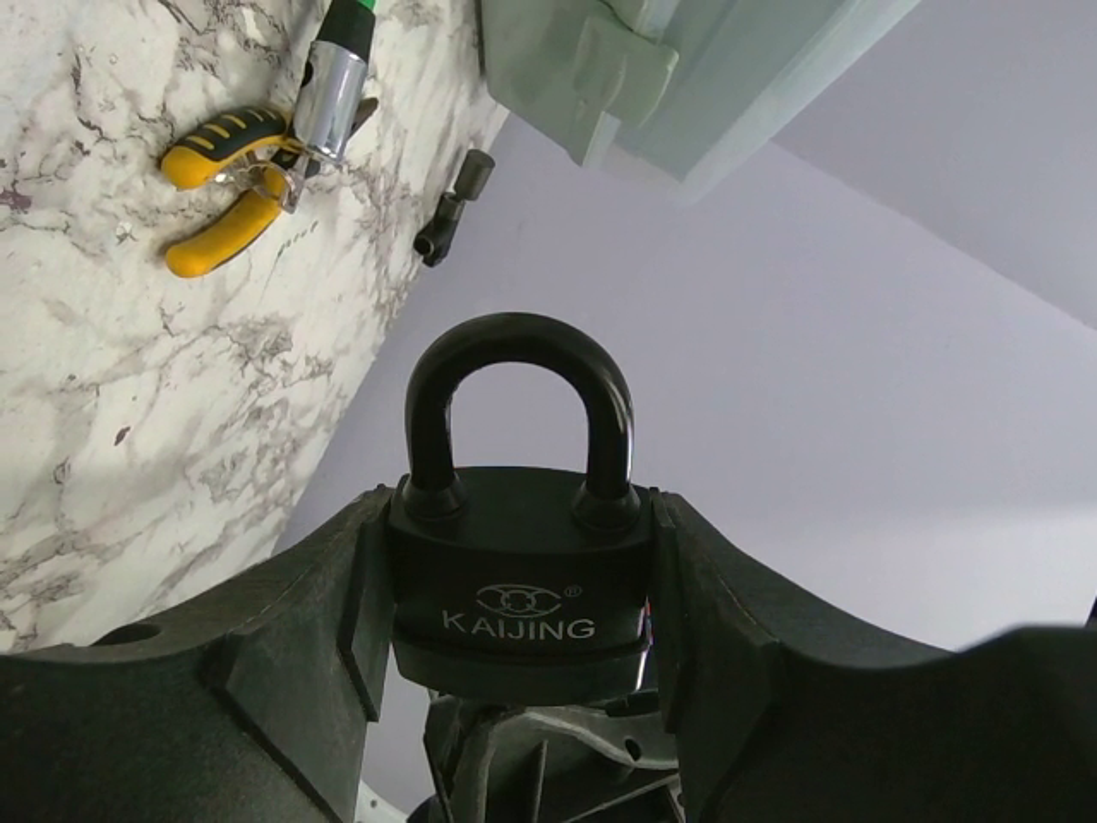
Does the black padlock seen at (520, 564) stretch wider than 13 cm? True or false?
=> False
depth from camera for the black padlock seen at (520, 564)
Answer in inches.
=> The black padlock seen at (520, 564) sits about 5 in away.
